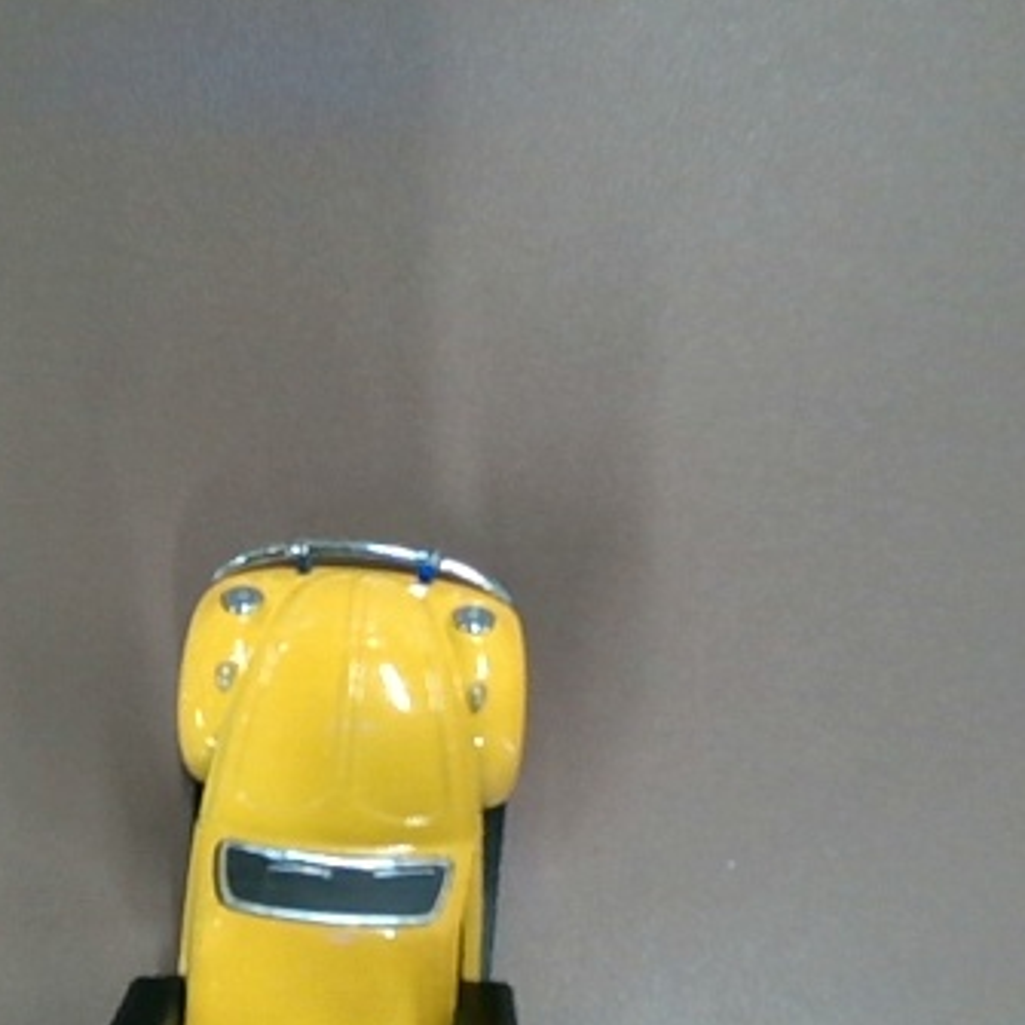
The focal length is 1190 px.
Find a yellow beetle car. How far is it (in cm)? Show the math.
Position in the image: (353, 674)
Opposite edges: (188, 908), (490, 933)
Size in the image = √((490 − 188)² + (933 − 908)²) = 303 px
Physical size ≈ 3.9 cm
Distance = focal length × physical size / size in the image = 1190 × 3.9 / 303 = 15.3 cm
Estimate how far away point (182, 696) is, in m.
0.16
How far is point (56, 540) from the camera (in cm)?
17.8
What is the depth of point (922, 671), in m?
0.18
